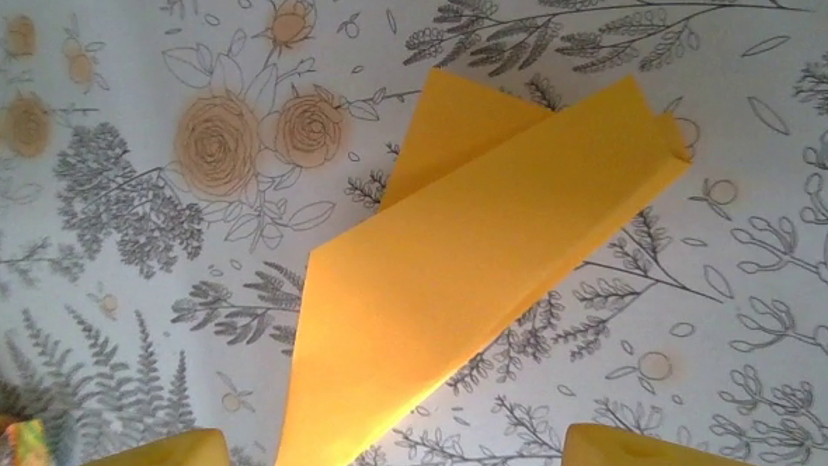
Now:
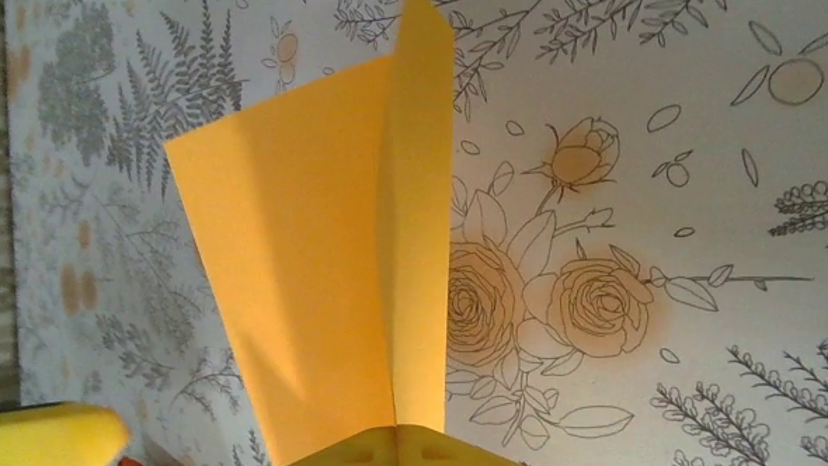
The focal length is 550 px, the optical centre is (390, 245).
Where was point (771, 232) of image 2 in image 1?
[404, 63]
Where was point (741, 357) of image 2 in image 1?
[393, 148]
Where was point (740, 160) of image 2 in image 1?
[386, 17]
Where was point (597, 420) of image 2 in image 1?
[312, 214]
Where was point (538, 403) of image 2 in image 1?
[273, 212]
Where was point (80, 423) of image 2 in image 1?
out of view
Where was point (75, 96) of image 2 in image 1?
out of view
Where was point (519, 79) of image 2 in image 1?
out of view
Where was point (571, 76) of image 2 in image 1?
out of view
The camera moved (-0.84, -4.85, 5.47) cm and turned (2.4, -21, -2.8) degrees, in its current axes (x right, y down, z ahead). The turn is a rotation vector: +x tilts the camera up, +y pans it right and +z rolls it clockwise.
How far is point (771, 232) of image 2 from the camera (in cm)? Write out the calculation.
In image 1: (404, 63)
Lens distortion: small
Corrected for the turn = (404, 63) rotated by (-2.4, 21, 2.8) degrees = (625, 80)
Disparity in y = 80 - 232 = -152 px
Pixels from centre = 80 - 245 = -165 px
Depth = (focal length × move down - pixels from centre × move ahead) / disparity = (550 × (-4.85) - (-165) × 5.47) / (-152) = (-2667.5 - (-902.55)) / (-152) = -1764.95 / (-152) = 11.6 cm
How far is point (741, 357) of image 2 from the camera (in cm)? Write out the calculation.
In image 1: (393, 148)
Lens distortion: small
Corrected for the turn = (393, 148) rotated by (-2.4, 21, 2.8) degrees = (608, 171)
Disparity in y = 171 - 357 = -186 px
Pixels from centre = 171 - 245 = -74 px
Depth = (focal length × move down - pixels from centre × move ahead) / disparity = (550 × (-4.85) - (-74) × 5.47) / (-186) = (-2667.5 - (-404.78)) / (-186) = -2262.72 / (-186) = 12.2 cm
